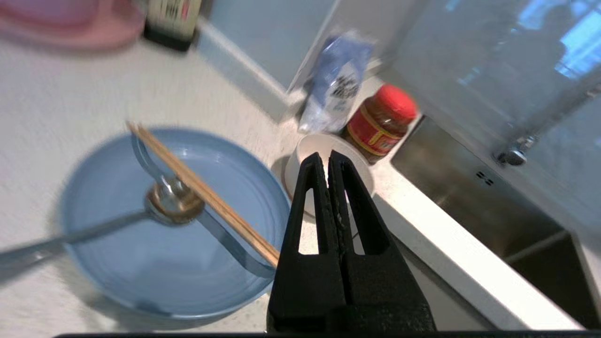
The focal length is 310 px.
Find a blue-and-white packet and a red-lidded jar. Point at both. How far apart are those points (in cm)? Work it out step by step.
Blue-and-white packet: at (335, 86), depth ≈ 46.3 cm
Red-lidded jar: at (383, 119), depth ≈ 45.6 cm
Difference across the image ≈ 8.7 cm
Depth difference = 46.3 - 45.6 = 0.7 cm
Total distance = √(difference across the image² + depth difference²) = √(8.7² + 0.7²) = 8.7 cm
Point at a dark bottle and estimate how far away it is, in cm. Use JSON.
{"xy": [171, 21], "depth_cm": 45.2}
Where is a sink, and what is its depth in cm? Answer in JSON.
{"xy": [473, 188], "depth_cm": 88.7}
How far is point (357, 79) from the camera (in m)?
0.482
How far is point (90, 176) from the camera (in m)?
0.263
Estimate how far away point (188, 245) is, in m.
0.276
